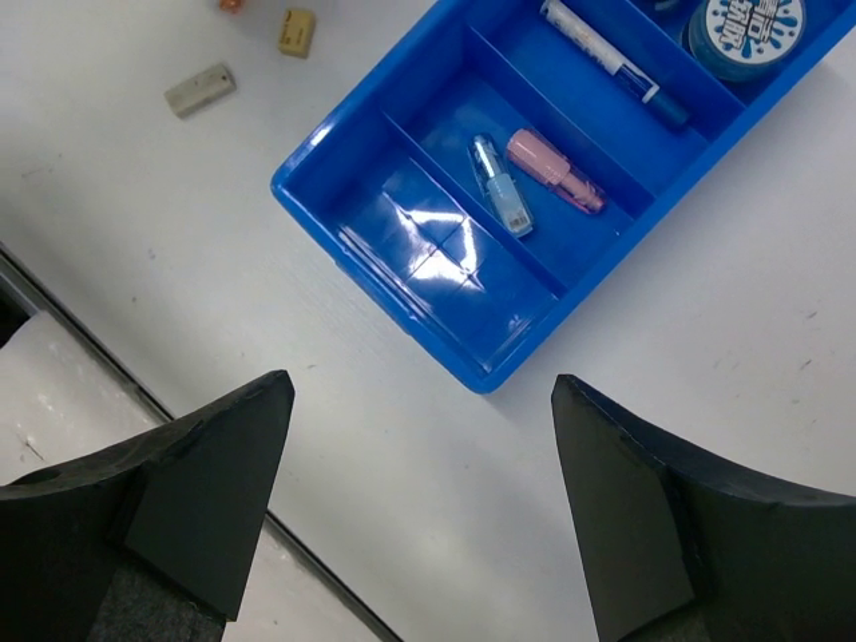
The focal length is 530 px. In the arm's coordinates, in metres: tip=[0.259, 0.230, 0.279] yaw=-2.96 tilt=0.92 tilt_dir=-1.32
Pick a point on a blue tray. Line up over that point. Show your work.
Blue tray: pixel (381, 187)
Spot straight below the gripper: (455, 361)
Gap right in the picture ≈ -0.063 m
Gap up in the picture ≈ 0.133 m
Picture right, in the arm's axes = (cos(yaw), sin(yaw)) = (cos(-2.96), sin(-2.96)) = (-0.984, -0.181)
Picture up, in the arm's axes = (-sin(yaw), cos(yaw)) = (0.181, -0.984)
Move = gap right × picture right + gap up × picture up = -0.063 × (-0.984, -0.181) + 0.133 × (0.181, -0.984) = (0.086, -0.119) m
Target = tip + move = (0.259, 0.230) + (0.086, -0.119) = (0.345, 0.111) m
Distance to move = √(0.086² + (-0.119)²) = 0.147 m
Lined up before the move (within 0.02 m)? 0.147 ≥ 0.02, so no
